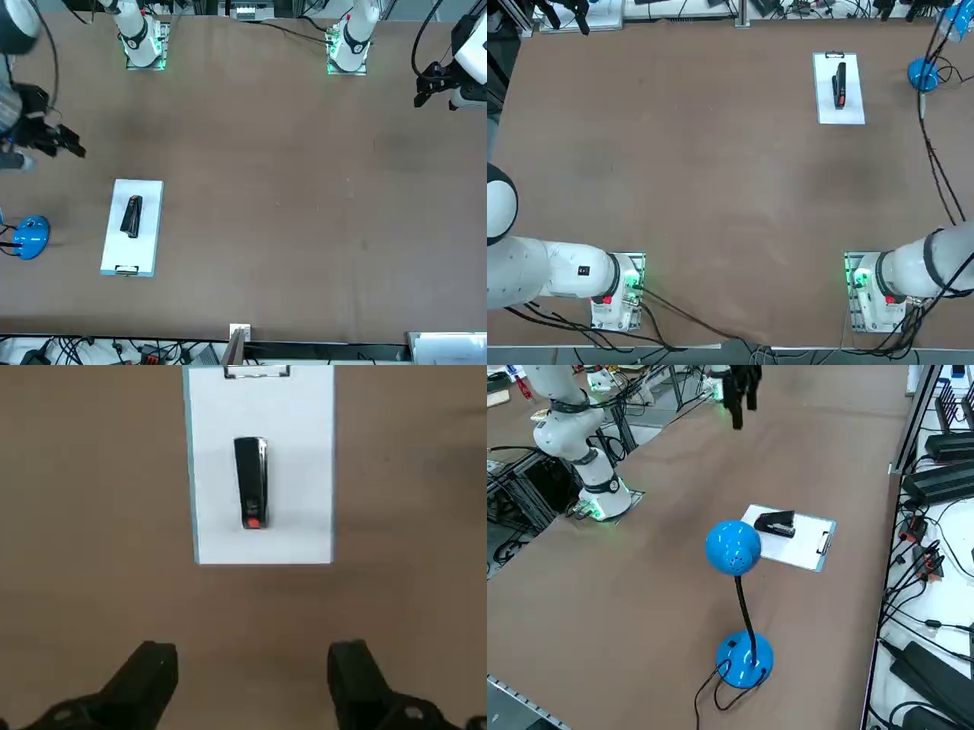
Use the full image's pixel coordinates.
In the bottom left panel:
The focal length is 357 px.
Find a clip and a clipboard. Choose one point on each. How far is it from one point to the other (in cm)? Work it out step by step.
Clip: pixel (256, 370), depth ≈ 50.9 cm
Clipboard: pixel (192, 468), depth ≈ 54.4 cm
Offset in the image plane ≈ 16.8 cm
Depth offset = 54.4 - 50.9 = 3.5 cm
Distance = sqrt(offset in the image plane^2 + depth offset^2) = sqrt(16.8^2 + 3.5^2) = 17.2 cm
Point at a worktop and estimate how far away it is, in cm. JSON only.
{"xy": [72, 541], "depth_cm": 57.7}
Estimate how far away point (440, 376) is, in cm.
50.3
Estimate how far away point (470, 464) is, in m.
0.524
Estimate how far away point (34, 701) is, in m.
0.639
